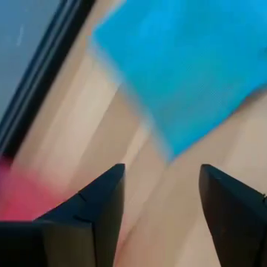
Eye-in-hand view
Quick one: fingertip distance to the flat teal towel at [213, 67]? 155 mm
